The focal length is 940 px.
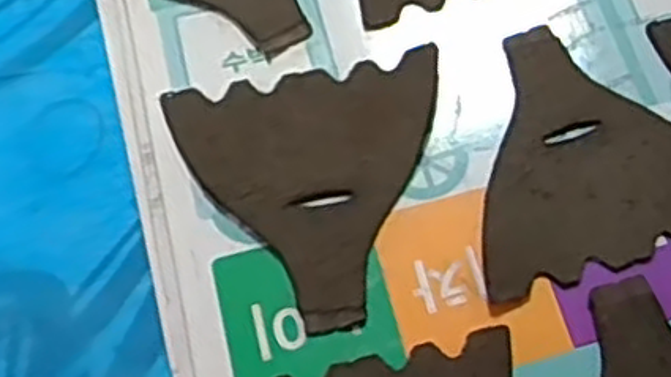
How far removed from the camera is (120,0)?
0.503 meters

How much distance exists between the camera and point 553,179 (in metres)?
0.431

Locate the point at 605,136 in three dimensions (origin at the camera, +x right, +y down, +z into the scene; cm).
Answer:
(12.9, -2.5, 43.8)

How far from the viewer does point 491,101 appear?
1.477ft

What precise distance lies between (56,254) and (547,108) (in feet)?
0.778

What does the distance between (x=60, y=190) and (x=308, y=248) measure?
0.123 metres

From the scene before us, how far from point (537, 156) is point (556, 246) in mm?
47

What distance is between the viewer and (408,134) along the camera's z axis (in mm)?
445

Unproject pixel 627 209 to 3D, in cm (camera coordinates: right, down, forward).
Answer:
(13.5, 0.9, 42.0)

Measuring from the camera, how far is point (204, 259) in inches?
17.03

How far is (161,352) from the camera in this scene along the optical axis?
0.424m

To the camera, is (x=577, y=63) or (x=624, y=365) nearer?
(x=624, y=365)

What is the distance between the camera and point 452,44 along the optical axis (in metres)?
0.466

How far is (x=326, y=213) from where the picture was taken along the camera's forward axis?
43.3 centimetres

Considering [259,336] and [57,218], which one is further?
[57,218]

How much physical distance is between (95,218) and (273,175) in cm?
8.4

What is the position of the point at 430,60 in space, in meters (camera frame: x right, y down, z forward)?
(0.047, -0.062, 0.457)

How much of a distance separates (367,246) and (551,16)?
156 mm

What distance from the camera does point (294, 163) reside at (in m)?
0.446

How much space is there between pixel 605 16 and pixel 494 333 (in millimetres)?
181
